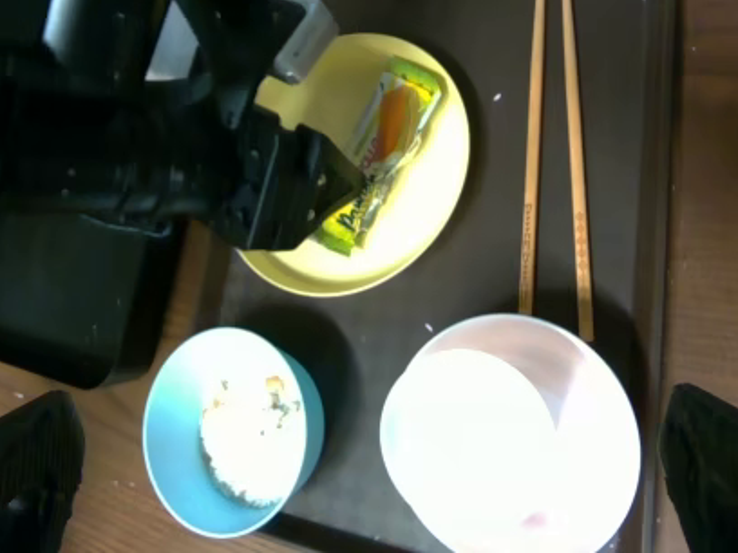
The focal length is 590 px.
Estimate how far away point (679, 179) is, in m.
0.323
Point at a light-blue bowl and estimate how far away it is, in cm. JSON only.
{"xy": [227, 353], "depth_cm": 38.6}
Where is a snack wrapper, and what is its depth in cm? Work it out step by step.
Location: (407, 94)
Edges: (333, 250), (421, 67)
Size in pixels = sqrt((421 - 333)^2 + (250 - 67)^2) = 203 px
Physical size: about 13.4 cm
Depth = focal length * physical size / size in pixels = 590 * 13.4 / 203 = 38.9 cm
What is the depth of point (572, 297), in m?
0.328
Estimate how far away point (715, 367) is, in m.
0.296
